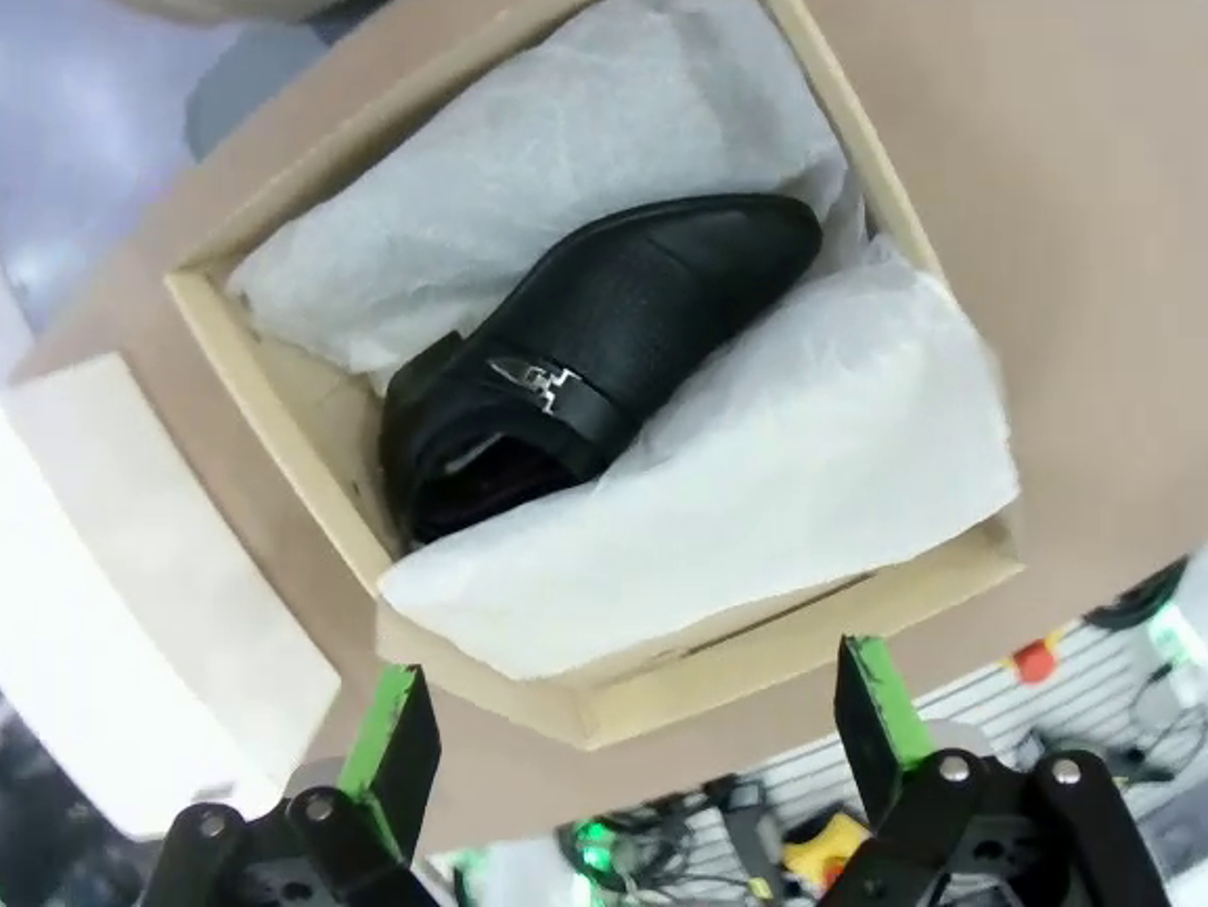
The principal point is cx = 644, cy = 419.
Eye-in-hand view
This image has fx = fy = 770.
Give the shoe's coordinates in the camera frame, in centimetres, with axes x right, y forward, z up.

[-6.7, 37.2, 0.4]

